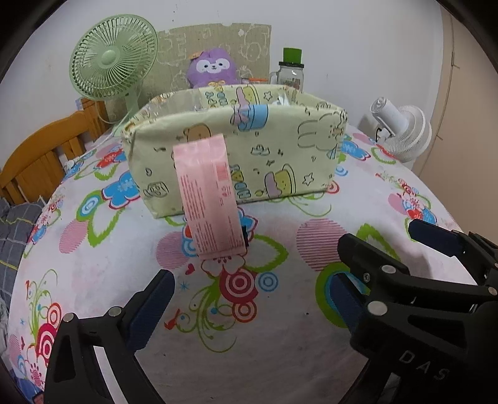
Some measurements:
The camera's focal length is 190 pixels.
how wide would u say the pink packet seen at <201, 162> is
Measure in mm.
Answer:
38 mm
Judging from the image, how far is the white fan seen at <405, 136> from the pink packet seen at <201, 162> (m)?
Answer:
0.775 m
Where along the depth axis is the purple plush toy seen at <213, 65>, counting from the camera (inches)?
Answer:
15.0 in
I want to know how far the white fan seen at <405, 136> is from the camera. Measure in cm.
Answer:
50.4 cm
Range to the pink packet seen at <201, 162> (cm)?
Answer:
12.9 cm
